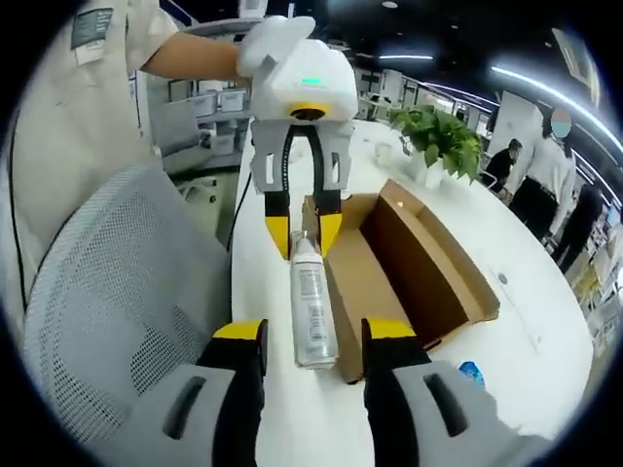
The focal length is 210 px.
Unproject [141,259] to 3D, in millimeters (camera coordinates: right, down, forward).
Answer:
(-190, 33, 168)

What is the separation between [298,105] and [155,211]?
216mm

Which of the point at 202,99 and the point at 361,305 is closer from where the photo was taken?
the point at 361,305

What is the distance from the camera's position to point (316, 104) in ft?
0.339

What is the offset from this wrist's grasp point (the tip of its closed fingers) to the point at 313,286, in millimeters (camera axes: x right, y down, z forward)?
(-10, -14, 18)

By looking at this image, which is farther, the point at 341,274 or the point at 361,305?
the point at 341,274

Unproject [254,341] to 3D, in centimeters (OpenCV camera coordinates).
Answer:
(-2.5, 4.9, 7.8)

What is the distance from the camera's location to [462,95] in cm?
338.6

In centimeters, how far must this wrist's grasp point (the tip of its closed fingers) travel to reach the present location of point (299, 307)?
2.1

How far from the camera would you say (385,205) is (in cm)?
36.4

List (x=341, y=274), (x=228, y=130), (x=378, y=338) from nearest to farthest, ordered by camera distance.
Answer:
1. (x=378, y=338)
2. (x=341, y=274)
3. (x=228, y=130)

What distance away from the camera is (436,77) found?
356.0 centimetres

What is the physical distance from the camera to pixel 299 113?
0.113 metres

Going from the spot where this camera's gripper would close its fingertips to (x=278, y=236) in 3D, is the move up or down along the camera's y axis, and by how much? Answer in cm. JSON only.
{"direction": "up", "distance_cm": 4.9}

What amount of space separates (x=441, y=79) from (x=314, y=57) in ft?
20.428

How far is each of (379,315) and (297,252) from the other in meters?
0.191

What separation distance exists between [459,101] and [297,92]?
6.095 meters

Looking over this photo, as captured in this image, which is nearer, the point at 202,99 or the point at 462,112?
the point at 202,99

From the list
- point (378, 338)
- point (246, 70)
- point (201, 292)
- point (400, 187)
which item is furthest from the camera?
point (400, 187)

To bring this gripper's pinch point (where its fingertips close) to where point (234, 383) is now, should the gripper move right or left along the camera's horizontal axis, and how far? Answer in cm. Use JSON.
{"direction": "left", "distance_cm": 3.7}

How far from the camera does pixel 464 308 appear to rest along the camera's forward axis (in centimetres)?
19.5

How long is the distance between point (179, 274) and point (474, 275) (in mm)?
501

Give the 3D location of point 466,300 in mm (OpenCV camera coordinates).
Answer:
(289, 132, 288)

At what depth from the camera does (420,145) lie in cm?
57.0

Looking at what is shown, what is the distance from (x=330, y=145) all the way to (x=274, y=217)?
79mm

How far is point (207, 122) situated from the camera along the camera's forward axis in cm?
181.6

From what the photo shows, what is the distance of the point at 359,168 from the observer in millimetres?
702
